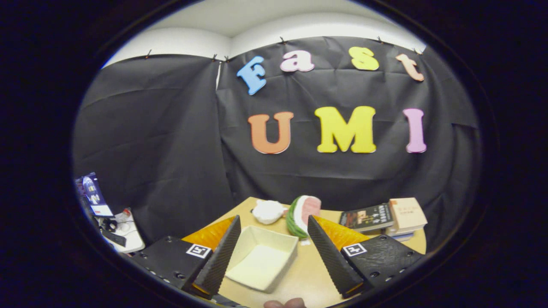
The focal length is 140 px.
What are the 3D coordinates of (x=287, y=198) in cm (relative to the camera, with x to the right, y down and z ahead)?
(7.0, 34.6, 94.1)

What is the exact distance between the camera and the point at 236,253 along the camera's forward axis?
14.38 inches

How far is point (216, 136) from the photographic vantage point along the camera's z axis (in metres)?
1.04

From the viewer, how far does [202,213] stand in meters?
0.90

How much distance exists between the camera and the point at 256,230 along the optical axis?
1.434ft

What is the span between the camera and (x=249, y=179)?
3.427ft

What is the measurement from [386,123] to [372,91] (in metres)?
0.24

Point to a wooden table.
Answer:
[308, 273]

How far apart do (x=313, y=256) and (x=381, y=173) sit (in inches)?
25.81

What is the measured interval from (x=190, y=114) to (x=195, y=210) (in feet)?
2.83

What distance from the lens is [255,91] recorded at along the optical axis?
90.4cm

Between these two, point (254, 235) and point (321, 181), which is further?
point (321, 181)

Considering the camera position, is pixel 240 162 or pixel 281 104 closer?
pixel 281 104

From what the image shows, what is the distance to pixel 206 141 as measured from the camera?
0.98 metres

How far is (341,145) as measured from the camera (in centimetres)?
75.1

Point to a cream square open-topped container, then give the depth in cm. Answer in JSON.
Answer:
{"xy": [262, 256], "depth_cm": 39.3}

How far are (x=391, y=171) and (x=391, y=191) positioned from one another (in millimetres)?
157

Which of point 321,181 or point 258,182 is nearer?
point 321,181

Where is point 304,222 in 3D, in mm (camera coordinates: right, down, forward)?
(107, 312, 498)

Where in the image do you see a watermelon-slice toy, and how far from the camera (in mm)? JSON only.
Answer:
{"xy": [303, 214], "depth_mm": 536}
